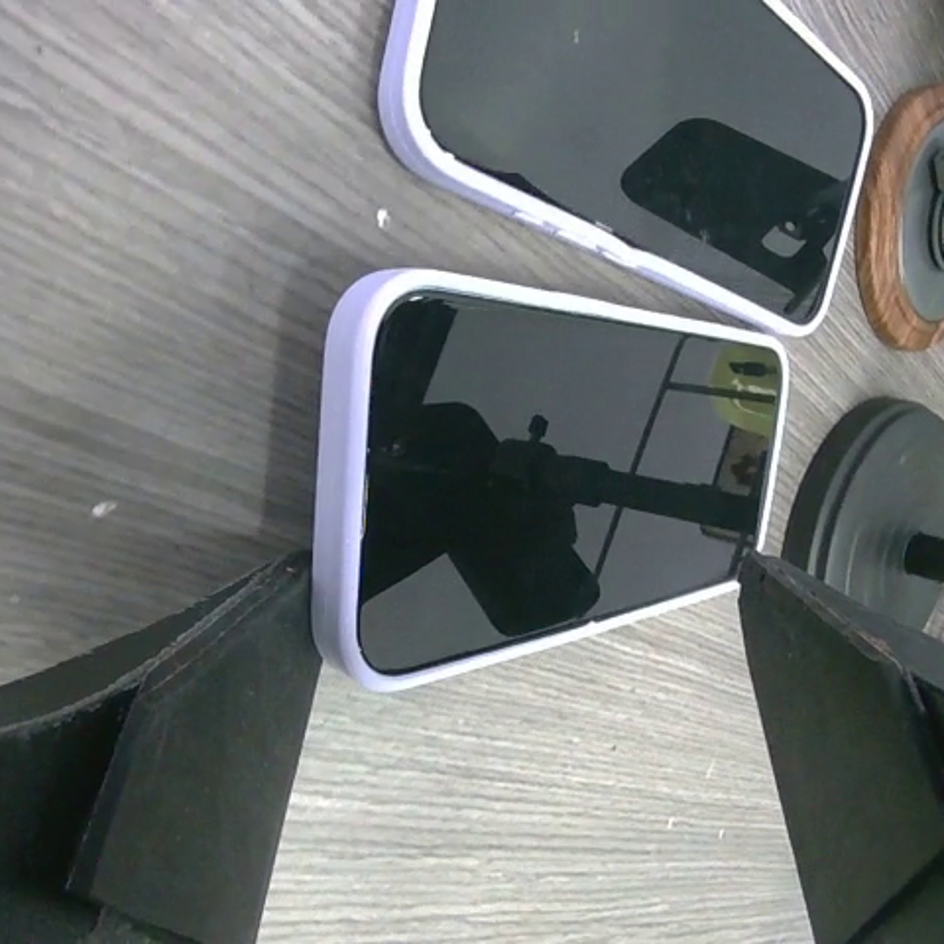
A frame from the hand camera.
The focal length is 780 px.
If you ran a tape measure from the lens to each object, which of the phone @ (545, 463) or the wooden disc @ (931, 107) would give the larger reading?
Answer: the wooden disc
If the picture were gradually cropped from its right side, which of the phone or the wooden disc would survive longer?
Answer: the phone
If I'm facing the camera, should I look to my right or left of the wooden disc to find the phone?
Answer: right
